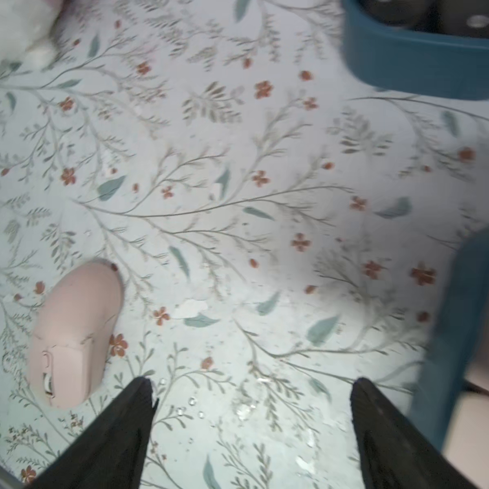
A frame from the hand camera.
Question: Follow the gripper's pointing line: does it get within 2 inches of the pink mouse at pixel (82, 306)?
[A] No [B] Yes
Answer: A

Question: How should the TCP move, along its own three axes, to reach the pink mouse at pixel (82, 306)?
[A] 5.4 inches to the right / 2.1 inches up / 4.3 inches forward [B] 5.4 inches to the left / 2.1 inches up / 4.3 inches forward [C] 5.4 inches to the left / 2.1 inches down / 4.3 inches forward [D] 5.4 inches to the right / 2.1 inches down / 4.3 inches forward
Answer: C

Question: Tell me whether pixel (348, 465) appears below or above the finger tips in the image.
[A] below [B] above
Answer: A

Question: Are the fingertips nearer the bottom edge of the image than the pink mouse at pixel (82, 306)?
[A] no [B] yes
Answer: B

